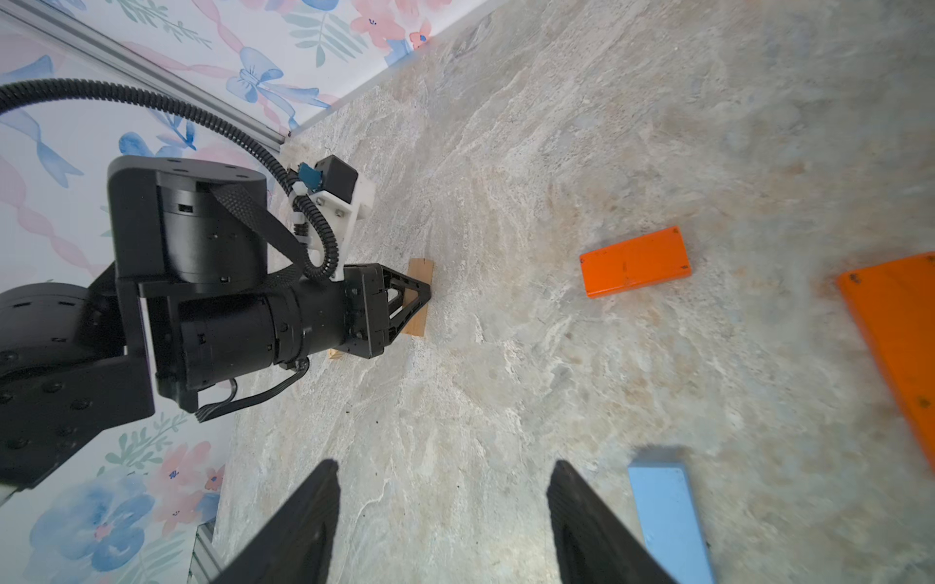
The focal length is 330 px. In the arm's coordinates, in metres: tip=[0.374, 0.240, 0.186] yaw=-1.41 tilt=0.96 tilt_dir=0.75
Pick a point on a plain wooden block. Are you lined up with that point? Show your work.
Plain wooden block: pixel (420, 266)
Going straight down, the gripper lands at: (604, 431)
Offset right in the image ≈ -0.166 m
Offset up in the image ≈ 0.145 m
Image right, in the arm's axes = (cos(yaw), sin(yaw)) = (cos(-1.41), sin(-1.41)) = (0.160, -0.987)
Image up, in the arm's axes = (-sin(yaw), cos(yaw)) = (0.987, 0.160)
Move = offset right × image right + offset up × image up = -0.166 × (0.160, -0.987) + 0.145 × (0.987, 0.160) = (0.117, 0.187) m
New position = tip + move = (0.374, 0.240) + (0.117, 0.187) = (0.491, 0.427) m
Distance to move = √(0.117² + 0.187²) = 0.221 m
Lined up (within 0.02 m)? 0.221 ≥ 0.02, so no
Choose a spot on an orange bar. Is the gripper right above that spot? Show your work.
Orange bar: pixel (647, 260)
Going straight down, the gripper lands at: (604, 431)
Offset right in the image ≈ 0.043 m
Offset up in the image ≈ 0.100 m
Image right, in the arm's axes = (cos(yaw), sin(yaw)) = (cos(-1.41), sin(-1.41)) = (0.160, -0.987)
Image up, in the arm's axes = (-sin(yaw), cos(yaw)) = (0.987, 0.160)
Move = offset right × image right + offset up × image up = 0.043 × (0.160, -0.987) + 0.100 × (0.987, 0.160) = (0.106, -0.026) m
New position = tip + move = (0.374, 0.240) + (0.106, -0.026) = (0.480, 0.214) m
Distance to move = √(0.106² + (-0.026)²) = 0.109 m
Lined up (within 0.02 m)? 0.109 ≥ 0.02, so no
